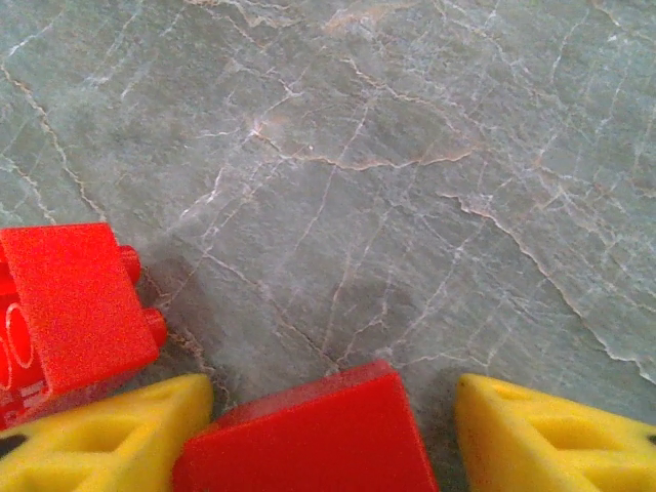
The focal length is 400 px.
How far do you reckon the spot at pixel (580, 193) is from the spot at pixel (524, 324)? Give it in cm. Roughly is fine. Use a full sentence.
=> The real-world distance between the spot at pixel (580, 193) and the spot at pixel (524, 324) is approximately 4 centimeters.
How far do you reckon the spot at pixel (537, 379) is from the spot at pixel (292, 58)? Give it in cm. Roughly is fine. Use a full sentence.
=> The real-world distance between the spot at pixel (537, 379) and the spot at pixel (292, 58) is approximately 11 centimeters.
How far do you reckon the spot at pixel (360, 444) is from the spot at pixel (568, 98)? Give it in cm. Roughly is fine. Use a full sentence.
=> The real-world distance between the spot at pixel (360, 444) and the spot at pixel (568, 98) is approximately 10 centimeters.
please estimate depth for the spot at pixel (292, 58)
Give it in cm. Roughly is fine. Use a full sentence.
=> From the viewpoint of this photo, the spot at pixel (292, 58) is 12 centimeters away.
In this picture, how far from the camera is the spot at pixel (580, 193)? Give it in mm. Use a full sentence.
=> The estimated depth of the spot at pixel (580, 193) from the camera is 104 millimeters.
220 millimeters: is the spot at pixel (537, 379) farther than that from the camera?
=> no
